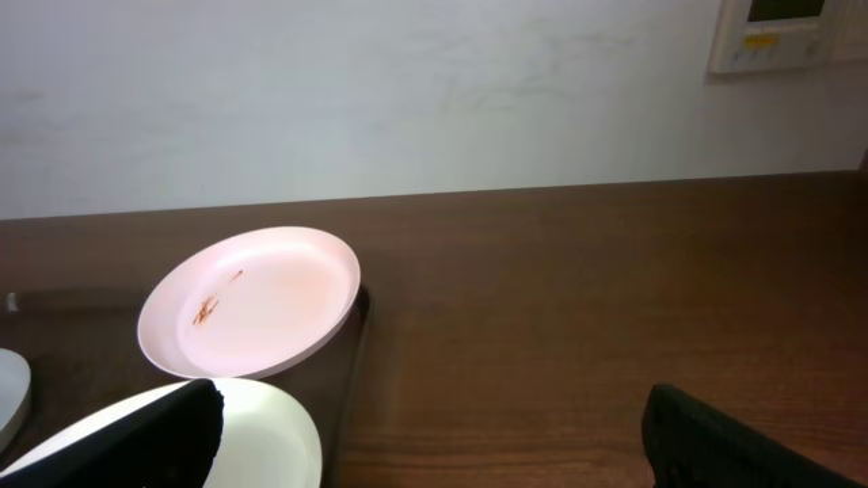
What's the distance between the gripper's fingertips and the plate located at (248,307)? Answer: About 34.6 cm.
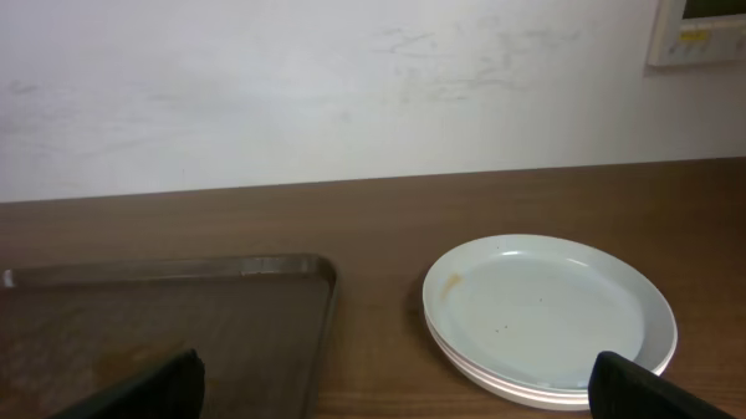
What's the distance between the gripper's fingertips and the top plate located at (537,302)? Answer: About 27.9 cm.
